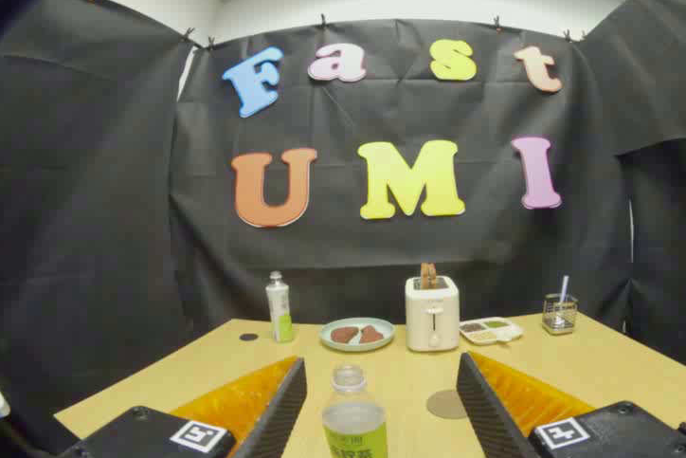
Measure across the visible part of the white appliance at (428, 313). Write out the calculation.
True span ≈ 11.4 cm
Edge pixels: (407, 314), (458, 312)
Apparent span = √((458 - 407)² + (314 - 312)²) = 51 px
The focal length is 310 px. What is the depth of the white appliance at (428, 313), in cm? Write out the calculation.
Depth = focal length · true span / apparent span = 310 · 11.4 / 51 = 69.3 cm
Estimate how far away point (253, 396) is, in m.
0.10
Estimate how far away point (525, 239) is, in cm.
95.8
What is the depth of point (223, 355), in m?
0.60
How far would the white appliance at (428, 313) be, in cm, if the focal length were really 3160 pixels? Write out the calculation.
Depth = focal length · true span / apparent span = 3160 · 11.4 / 51 = 706.4 cm
